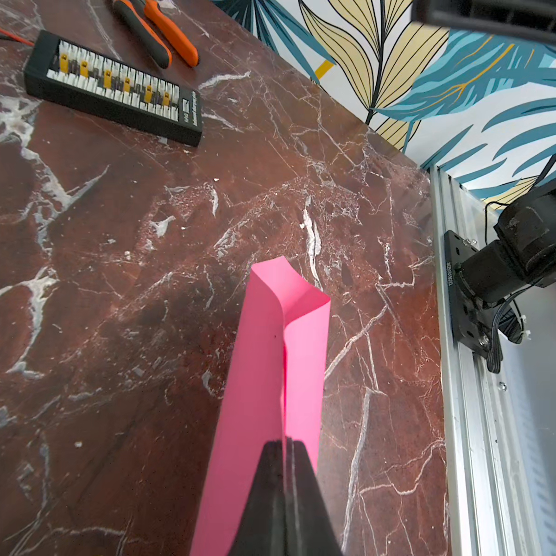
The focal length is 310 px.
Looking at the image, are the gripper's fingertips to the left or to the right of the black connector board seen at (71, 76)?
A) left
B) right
B
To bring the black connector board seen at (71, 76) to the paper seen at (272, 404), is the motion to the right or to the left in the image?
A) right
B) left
A
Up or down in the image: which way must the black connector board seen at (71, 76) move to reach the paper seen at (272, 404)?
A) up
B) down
B
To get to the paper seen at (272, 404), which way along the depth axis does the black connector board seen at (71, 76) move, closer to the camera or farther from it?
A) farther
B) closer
B
